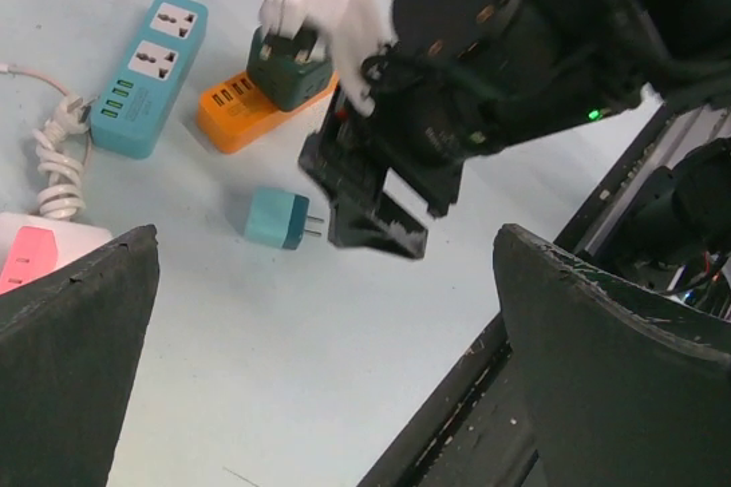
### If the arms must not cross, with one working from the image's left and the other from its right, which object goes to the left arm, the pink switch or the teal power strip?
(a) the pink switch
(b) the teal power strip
a

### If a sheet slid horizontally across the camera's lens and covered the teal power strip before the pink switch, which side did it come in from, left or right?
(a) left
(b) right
b

